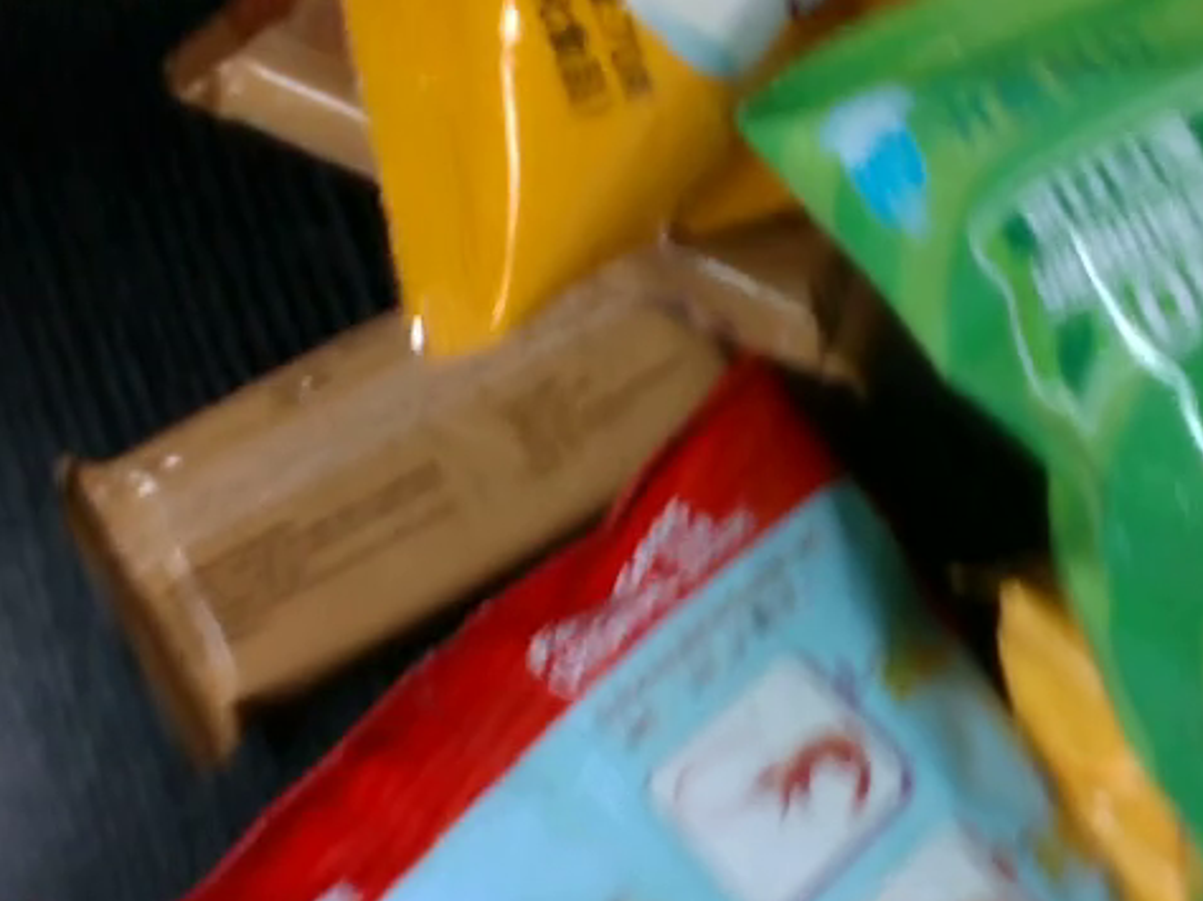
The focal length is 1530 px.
Would you say the brown pack at (369, 483) is wider than 8.6 centimeters? Answer yes or no.
No.
Please tell me how long the brown pack at (369, 483) is. I need it in cm.
11.6
What's the range from the camera to the brown pack at (369, 483)? I need it in cm.
28.4
